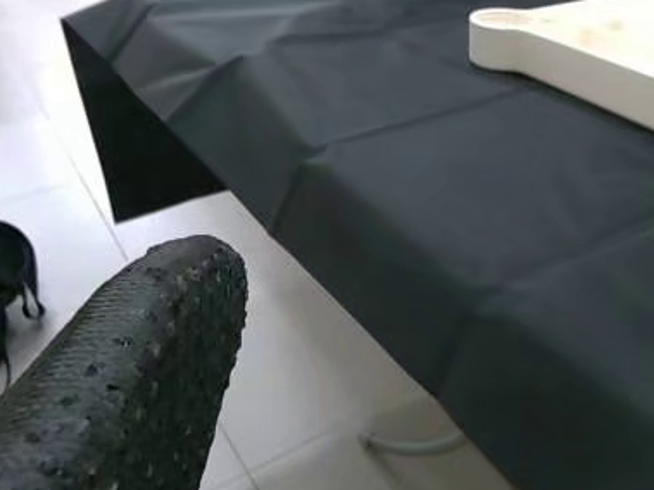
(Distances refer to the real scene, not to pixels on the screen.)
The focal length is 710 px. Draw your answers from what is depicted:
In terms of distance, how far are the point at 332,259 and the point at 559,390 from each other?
159 mm

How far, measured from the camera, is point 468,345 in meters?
0.291

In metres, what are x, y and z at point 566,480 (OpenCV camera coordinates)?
(0.083, 0.082, 0.242)

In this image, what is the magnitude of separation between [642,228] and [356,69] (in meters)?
0.273

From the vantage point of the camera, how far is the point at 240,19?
2.117ft

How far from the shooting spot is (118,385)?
7.0 centimetres

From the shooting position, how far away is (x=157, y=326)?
0.254ft

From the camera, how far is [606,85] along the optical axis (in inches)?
17.39

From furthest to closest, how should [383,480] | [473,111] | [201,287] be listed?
[383,480] → [473,111] → [201,287]

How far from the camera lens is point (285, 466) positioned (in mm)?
1075

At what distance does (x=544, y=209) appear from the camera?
0.343 m

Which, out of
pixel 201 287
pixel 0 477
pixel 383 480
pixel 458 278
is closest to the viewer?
pixel 0 477

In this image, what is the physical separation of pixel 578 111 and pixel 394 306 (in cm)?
21.2

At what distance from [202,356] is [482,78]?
457 mm

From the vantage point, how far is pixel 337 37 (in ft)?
1.955

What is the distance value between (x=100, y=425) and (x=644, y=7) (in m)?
0.642

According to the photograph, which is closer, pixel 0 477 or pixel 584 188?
pixel 0 477

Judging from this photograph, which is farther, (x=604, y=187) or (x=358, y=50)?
(x=358, y=50)

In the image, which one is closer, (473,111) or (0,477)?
(0,477)

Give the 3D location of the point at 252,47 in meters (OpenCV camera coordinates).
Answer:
(-0.059, -0.160, 0.571)

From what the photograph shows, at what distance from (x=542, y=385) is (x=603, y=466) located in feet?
0.120

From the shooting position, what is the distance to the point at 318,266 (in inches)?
15.48

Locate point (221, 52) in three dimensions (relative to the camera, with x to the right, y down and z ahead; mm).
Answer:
(-84, -156, 573)
